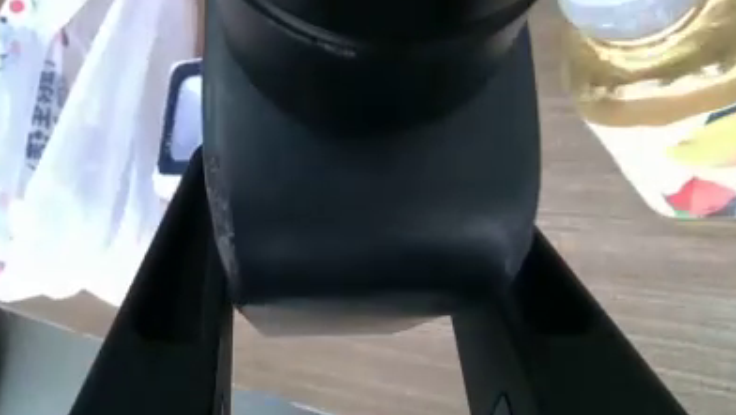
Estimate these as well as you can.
[request] Are the camera and the surface at column 641, row 318 separated by more than 40 cm? Return a boolean.
[reply] False
[request] How far are the surface at column 502, row 374 and the surface at column 588, row 166 from each other in centimetres?
[reply] Approximately 19.0 cm.
[request] Who is nearer to the camera, the surface at column 646, row 239 or the surface at column 196, row 400?
[reply] The surface at column 196, row 400.
[request] Who's closer to the camera, the surface at column 676, row 276 or the surface at column 502, row 374?
[reply] The surface at column 502, row 374.
[request] Guess how far the surface at column 588, row 166 is from the lens. Use centimetres.
[reply] Approximately 26.1 cm.
[request] At what distance from the camera does the surface at column 205, row 340 appear in centimetres?
[reply] Approximately 8.1 cm.
[request] In three-dimensional space, how far apart are the surface at column 641, row 318 and the surface at column 205, row 340 in centimetres?
[reply] Approximately 19.5 cm.
